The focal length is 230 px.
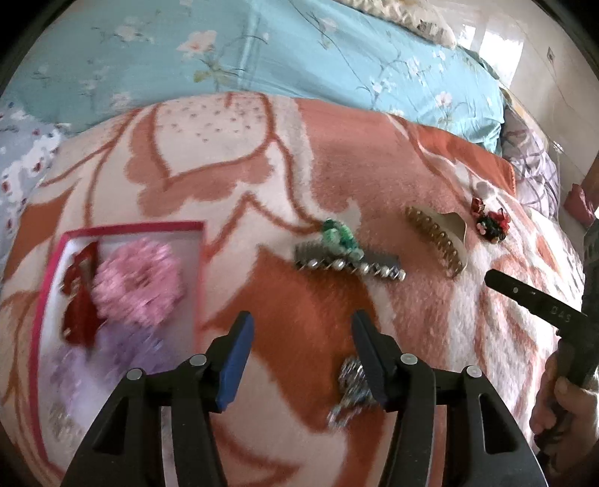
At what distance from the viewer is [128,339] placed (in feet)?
0.441

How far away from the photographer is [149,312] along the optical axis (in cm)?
15.9

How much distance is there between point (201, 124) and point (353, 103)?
0.302m

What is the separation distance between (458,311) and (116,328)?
351 millimetres

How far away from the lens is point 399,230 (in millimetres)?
297

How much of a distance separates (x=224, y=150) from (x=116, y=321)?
0.273 metres

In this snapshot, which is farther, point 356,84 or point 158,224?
point 356,84

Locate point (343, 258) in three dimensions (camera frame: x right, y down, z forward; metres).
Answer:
(0.040, 0.001, 0.235)

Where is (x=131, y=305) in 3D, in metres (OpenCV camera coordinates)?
(-0.142, 0.039, 0.151)

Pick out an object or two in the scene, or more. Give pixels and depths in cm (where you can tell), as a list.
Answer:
- silver sparkly clip [352,386]: 18.9 cm
- red-black hair tie [492,223]
- light blue floral quilt [300,56]
- pink scrunchie [137,285]: 16.1 cm
- red-rimmed white box [199,262]: 20.2 cm

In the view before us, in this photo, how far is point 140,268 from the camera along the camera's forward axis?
0.167 m

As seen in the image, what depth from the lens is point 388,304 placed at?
238 millimetres

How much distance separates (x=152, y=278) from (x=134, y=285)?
0.021 m

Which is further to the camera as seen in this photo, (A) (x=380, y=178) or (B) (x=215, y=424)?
(A) (x=380, y=178)

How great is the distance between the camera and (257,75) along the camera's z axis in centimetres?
31.4

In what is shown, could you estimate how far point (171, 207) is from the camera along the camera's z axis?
250 millimetres

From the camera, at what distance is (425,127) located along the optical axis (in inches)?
17.09

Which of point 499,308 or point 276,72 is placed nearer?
point 499,308
